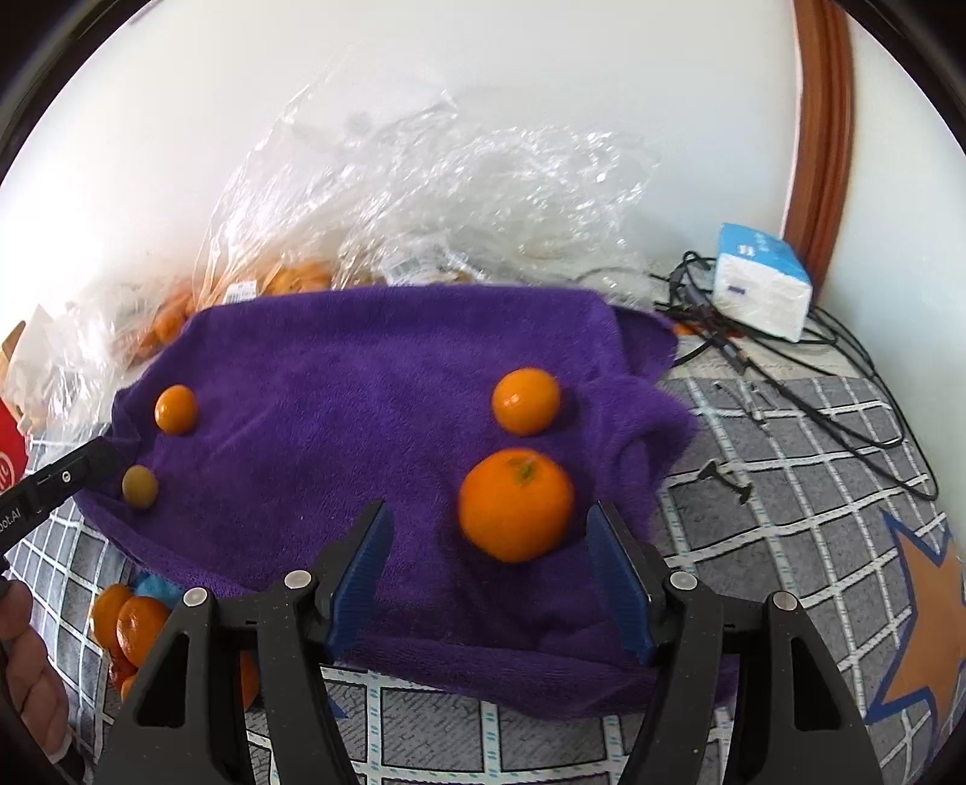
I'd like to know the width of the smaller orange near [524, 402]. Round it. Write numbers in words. Three centimetres.
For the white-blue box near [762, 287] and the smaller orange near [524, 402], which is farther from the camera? The white-blue box.
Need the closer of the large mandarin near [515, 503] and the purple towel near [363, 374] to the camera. The large mandarin.
